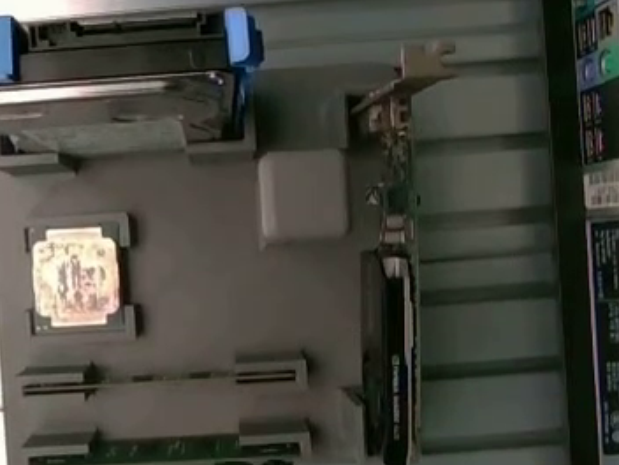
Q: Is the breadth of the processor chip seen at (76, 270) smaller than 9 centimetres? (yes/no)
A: yes
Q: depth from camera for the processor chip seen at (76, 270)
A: around 34.9 centimetres
